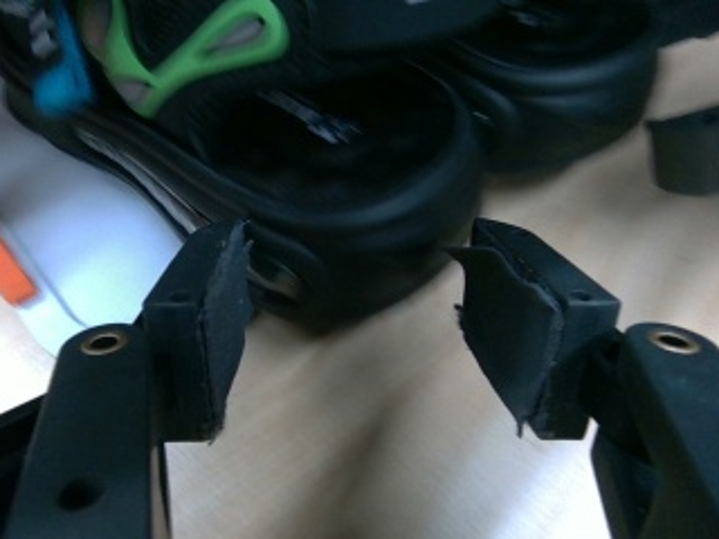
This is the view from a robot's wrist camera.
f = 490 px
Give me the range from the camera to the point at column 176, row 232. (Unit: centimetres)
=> Approximately 13.2 cm.
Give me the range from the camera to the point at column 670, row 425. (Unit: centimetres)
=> The point at column 670, row 425 sits about 5.6 cm away.
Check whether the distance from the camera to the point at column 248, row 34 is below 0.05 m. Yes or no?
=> no
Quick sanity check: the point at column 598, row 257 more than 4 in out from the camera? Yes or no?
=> yes
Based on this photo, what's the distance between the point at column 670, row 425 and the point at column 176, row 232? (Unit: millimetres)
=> roughly 117 mm
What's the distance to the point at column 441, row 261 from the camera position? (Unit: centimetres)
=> It's about 10.4 cm away.
